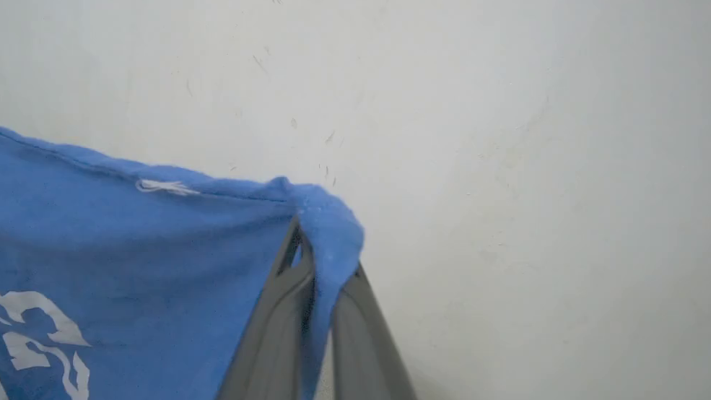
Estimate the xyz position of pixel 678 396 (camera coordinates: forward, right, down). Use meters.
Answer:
(0.596, 0.502, 0.306)

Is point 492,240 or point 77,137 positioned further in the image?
point 77,137

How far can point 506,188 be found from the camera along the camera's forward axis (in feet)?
1.685

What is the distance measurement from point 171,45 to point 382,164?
39.3cm

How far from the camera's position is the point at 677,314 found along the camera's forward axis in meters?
0.536

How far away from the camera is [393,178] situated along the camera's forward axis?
54.9cm

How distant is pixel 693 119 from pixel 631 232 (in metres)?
0.155

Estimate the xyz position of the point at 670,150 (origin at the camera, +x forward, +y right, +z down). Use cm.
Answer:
(44.4, 37.3, -5.9)

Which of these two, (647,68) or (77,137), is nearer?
(647,68)

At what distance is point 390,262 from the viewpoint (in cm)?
62.0

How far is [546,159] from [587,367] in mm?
366

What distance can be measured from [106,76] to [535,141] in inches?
28.11

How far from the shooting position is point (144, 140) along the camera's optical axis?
638mm

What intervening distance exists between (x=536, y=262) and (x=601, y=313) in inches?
4.93

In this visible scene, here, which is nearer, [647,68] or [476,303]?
[647,68]

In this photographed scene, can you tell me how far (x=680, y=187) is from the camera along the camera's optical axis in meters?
0.460

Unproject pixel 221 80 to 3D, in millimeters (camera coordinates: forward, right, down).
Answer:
(545, -215, -193)

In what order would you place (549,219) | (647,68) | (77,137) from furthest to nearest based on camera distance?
(77,137) > (549,219) > (647,68)

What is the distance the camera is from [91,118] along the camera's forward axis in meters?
0.647

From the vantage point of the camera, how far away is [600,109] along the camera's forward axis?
0.443 metres

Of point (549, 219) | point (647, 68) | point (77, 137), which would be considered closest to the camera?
point (647, 68)

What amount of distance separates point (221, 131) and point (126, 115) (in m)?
0.211

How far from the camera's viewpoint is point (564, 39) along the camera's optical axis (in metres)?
0.419
